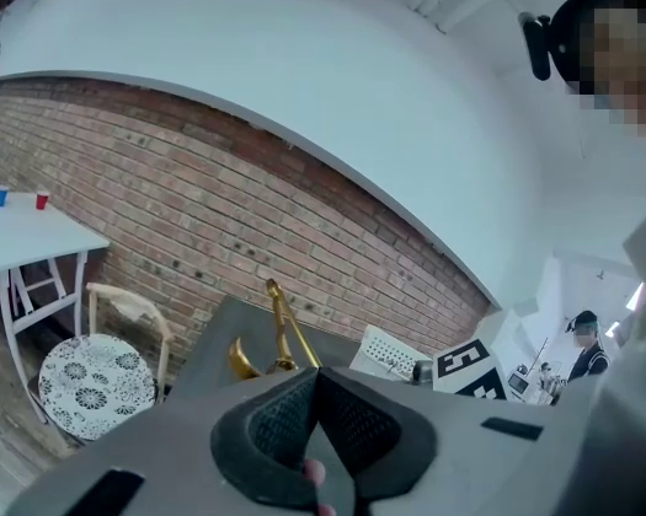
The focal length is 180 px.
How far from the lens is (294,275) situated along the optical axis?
803 mm

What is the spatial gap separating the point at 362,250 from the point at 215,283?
2.218ft

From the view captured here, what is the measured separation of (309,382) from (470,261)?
1214 millimetres

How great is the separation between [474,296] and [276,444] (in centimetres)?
168.2

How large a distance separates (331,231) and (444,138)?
2.433 feet

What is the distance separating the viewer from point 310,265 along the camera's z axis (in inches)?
32.15

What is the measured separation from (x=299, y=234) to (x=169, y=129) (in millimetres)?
732

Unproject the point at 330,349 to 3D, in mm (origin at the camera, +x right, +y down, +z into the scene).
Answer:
(33, 384, 720)

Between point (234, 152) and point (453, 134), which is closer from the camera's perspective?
point (234, 152)

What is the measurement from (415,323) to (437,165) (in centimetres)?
90.2

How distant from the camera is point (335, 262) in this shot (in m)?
0.847

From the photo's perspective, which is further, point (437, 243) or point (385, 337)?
point (437, 243)

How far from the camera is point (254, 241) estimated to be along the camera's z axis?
28.93 inches

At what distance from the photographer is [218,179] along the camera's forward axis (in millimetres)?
660

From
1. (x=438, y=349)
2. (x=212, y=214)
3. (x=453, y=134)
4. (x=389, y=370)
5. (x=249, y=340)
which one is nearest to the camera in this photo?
(x=389, y=370)

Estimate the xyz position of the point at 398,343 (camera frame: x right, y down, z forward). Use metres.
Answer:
(0.232, 0.258, 0.510)

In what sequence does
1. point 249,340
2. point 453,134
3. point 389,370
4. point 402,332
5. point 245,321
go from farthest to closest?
point 402,332
point 453,134
point 245,321
point 249,340
point 389,370

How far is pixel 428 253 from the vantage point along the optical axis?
0.999 meters

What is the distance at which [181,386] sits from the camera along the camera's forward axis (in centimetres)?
25.0

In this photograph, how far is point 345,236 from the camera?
0.843 m

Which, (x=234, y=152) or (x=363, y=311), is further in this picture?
(x=363, y=311)

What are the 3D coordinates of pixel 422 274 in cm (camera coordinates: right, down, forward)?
(58.2, 8.9, 101.0)

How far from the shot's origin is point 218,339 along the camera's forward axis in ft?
1.454
